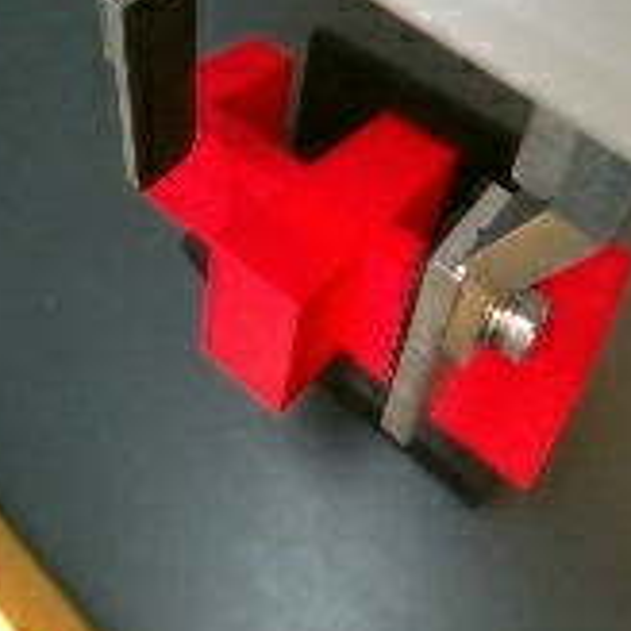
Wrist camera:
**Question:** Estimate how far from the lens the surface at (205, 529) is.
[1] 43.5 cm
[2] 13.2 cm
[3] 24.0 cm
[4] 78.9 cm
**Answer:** [3]

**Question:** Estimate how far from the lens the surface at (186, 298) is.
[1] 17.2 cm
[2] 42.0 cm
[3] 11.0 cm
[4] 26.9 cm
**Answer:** [4]

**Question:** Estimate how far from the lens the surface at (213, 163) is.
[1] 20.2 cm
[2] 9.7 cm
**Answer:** [1]

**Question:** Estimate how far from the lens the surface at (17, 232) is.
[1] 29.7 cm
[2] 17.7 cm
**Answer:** [1]

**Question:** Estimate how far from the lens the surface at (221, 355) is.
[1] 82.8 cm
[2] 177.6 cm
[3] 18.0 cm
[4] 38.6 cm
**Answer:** [3]

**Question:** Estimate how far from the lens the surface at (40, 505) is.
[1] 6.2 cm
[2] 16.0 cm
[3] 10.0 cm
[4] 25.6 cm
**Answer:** [4]

